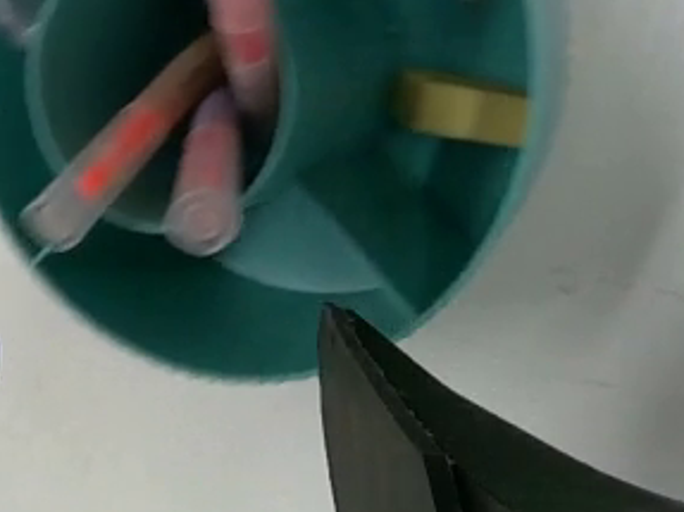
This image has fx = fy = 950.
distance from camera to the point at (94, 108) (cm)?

21.5 cm

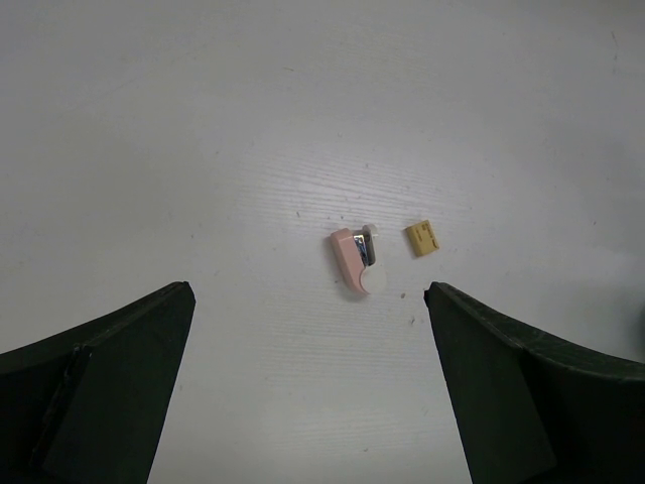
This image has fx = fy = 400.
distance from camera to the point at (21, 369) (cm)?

6.9 cm

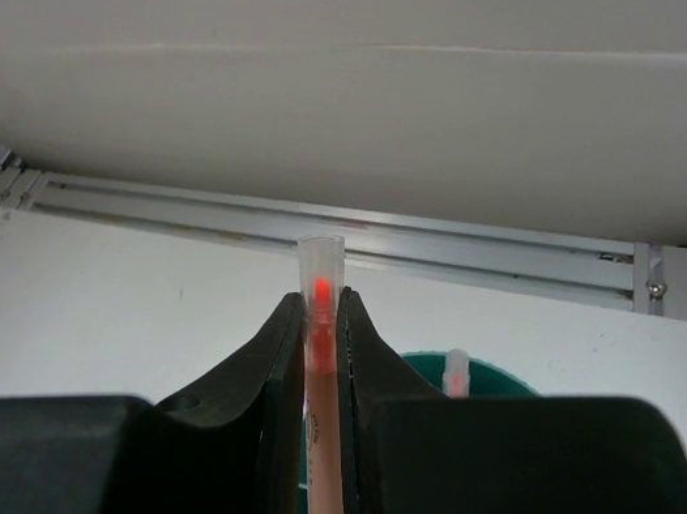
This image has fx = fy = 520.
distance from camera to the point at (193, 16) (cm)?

32.7 cm

